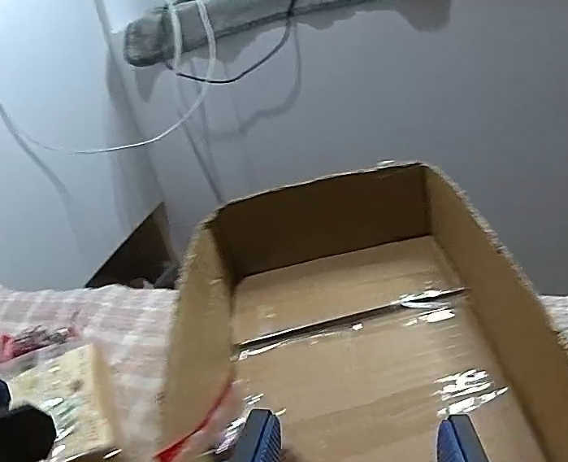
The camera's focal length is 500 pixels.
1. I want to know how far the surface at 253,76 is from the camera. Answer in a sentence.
The scene depth at the surface at 253,76 is 0.70 metres.
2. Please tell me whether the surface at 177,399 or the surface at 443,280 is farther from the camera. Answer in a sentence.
Comparing the surface at 177,399 with the surface at 443,280, the object at greater depth is the surface at 443,280.
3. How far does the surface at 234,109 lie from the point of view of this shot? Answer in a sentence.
The range from the camera to the surface at 234,109 is 0.74 metres.
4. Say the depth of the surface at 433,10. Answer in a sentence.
The surface at 433,10 sits 0.56 metres from the camera.
